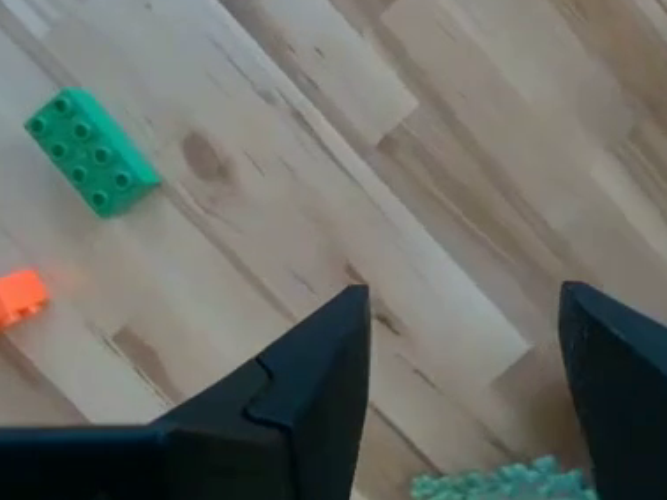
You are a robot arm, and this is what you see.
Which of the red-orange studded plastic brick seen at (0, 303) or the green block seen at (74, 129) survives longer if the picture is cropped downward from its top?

the red-orange studded plastic brick

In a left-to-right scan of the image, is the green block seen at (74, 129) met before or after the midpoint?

before

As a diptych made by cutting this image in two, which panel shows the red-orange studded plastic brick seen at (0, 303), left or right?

left

